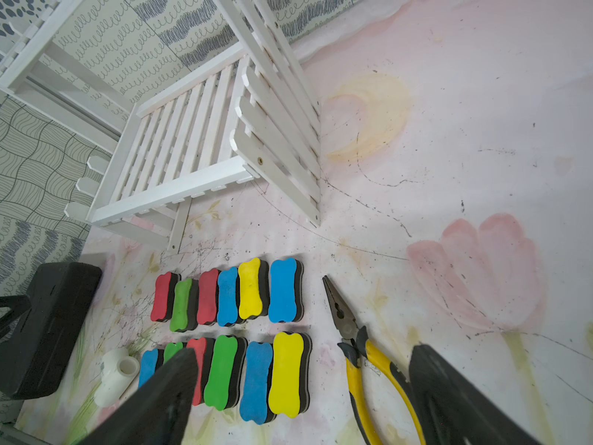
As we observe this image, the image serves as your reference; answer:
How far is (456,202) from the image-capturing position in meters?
0.259

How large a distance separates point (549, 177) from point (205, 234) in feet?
1.498

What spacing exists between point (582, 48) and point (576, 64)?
20 mm

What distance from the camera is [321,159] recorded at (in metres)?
0.374

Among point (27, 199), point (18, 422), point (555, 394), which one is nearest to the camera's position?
point (555, 394)

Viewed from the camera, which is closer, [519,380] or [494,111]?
[519,380]

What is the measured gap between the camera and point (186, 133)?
328mm

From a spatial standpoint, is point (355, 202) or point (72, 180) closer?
point (355, 202)

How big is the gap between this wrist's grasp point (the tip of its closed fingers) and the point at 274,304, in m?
0.213

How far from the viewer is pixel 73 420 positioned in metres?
0.441

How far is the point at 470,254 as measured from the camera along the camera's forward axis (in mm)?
236

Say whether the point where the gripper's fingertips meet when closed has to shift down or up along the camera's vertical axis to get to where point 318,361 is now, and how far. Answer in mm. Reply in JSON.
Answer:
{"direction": "down", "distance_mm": 91}

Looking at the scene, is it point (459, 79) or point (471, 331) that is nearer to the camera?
point (471, 331)

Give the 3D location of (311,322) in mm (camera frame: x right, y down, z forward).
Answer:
(18, 108, 292)

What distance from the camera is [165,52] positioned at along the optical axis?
1.980ft

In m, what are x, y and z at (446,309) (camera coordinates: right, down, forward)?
(0.140, 0.075, 0.231)

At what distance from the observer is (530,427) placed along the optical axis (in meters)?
0.181

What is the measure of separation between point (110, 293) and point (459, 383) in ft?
2.096

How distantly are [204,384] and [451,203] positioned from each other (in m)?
0.352

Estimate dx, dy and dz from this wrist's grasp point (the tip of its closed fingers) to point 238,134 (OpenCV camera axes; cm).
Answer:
(-4.9, -11.5, 10.4)

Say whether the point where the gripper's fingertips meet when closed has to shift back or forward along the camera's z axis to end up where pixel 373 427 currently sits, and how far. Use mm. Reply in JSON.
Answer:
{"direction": "forward", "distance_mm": 124}

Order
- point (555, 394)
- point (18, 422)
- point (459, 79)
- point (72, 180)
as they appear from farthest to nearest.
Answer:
1. point (72, 180)
2. point (18, 422)
3. point (459, 79)
4. point (555, 394)

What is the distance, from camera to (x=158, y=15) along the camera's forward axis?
1.750 ft

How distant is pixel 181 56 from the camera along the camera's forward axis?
23.99 inches

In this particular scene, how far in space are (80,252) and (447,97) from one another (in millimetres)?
923

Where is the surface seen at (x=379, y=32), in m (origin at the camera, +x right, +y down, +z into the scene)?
(0.140, -0.298, 0.410)

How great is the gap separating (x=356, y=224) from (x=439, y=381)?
0.784ft
